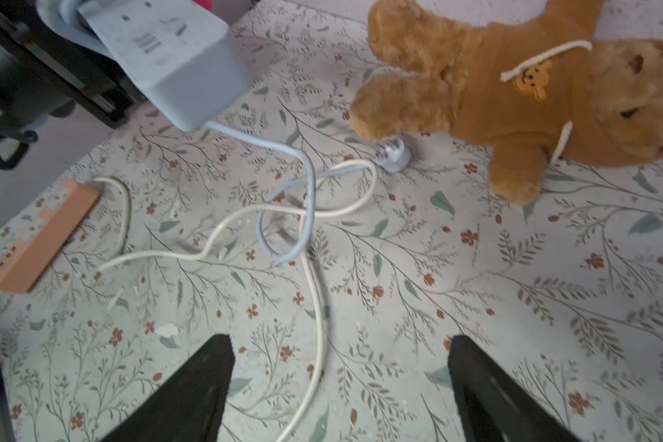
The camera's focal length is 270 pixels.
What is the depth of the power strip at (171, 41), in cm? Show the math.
Real span ≈ 4.3 cm
Edge pixels: (128, 75), (209, 12)
Apparent span = sqrt((209 - 128)^2 + (75 - 12)^2) = 103 px
Depth = focal length * real span / apparent span = 270 * 4.3 / 103 = 11.3 cm
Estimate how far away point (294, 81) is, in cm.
46.8
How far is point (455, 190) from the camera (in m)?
0.314
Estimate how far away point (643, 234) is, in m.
0.253
